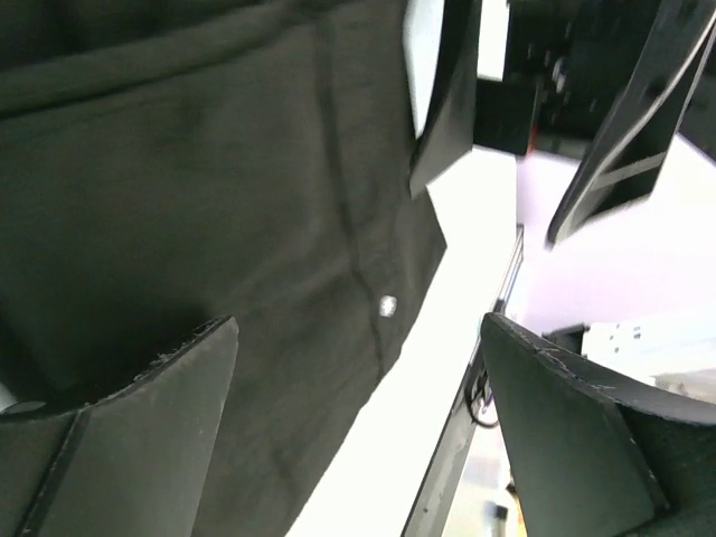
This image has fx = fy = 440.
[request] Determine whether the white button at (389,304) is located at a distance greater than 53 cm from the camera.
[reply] No
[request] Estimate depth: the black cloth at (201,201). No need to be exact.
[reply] 14 cm
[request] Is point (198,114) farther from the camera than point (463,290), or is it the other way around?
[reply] Point (463,290)
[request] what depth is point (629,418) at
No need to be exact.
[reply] 7 cm
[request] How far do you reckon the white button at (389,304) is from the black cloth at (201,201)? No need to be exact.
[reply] 17 cm
